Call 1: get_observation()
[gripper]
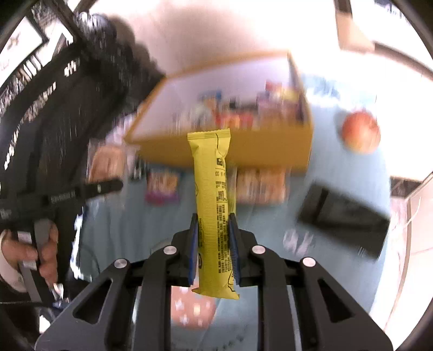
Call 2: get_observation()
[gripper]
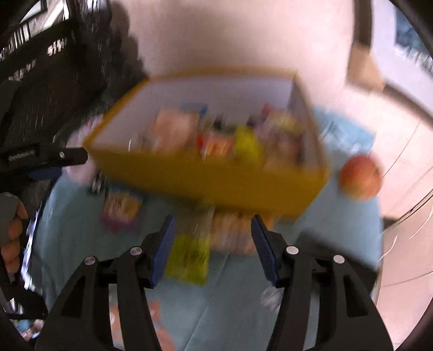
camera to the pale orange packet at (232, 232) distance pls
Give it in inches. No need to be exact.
8 in

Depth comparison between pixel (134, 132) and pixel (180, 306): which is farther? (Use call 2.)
Pixel (134, 132)

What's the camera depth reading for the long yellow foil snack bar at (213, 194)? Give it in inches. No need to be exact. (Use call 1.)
5 in

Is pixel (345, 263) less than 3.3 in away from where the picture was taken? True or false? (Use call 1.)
False

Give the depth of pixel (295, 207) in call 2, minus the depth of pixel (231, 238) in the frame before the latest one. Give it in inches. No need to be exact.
3 in

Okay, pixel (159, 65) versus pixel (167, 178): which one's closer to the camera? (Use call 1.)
Pixel (167, 178)

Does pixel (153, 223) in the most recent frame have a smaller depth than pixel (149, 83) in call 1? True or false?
True

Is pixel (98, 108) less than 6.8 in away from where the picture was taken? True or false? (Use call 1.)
False

